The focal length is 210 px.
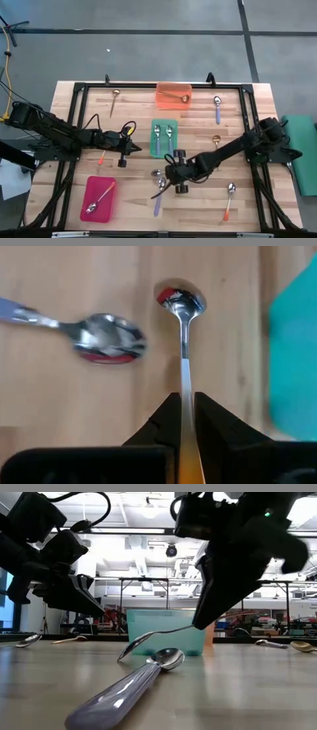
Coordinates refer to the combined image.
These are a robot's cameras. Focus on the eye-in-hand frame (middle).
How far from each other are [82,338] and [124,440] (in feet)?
0.237

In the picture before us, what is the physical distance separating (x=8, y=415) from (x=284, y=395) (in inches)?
6.95

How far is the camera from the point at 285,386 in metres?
0.138

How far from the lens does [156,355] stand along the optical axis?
0.150m

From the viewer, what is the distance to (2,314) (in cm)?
13.8

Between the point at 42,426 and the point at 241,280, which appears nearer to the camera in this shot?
the point at 42,426

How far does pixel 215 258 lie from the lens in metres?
0.166

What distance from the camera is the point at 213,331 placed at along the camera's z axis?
157 millimetres

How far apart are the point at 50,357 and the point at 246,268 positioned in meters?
0.159

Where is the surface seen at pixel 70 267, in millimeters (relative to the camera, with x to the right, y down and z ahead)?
(-61, -68, 151)

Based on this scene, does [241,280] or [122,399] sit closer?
[122,399]

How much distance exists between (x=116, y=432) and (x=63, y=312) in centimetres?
8.7

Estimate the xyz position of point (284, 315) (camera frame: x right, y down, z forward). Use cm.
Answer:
(8.9, -3.5, 14.5)

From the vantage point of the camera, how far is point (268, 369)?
15.8cm

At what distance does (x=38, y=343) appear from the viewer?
0.142 metres

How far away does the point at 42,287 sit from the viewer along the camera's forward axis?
147mm

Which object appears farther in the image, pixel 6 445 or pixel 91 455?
pixel 6 445
